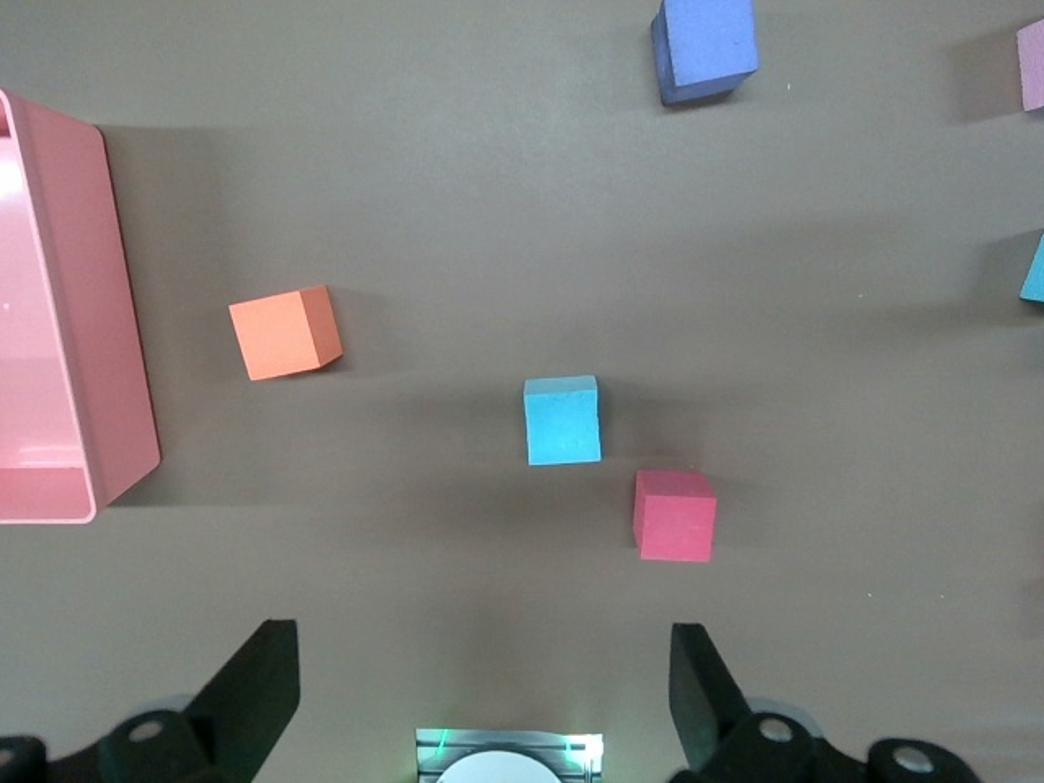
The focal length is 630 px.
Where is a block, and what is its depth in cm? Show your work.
Position in the image: (563, 436)
Endpoints: (559, 379), (565, 463)
Size in the image = sqrt((565 - 559)^2 + (463 - 379)^2) = 84 px
True size ≈ 7.0 cm
Depth = focal length * true size / size in the image = 630 * 7.0 / 84 = 52.5 cm
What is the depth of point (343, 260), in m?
0.540
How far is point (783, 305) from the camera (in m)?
0.536
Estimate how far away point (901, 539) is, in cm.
58.3
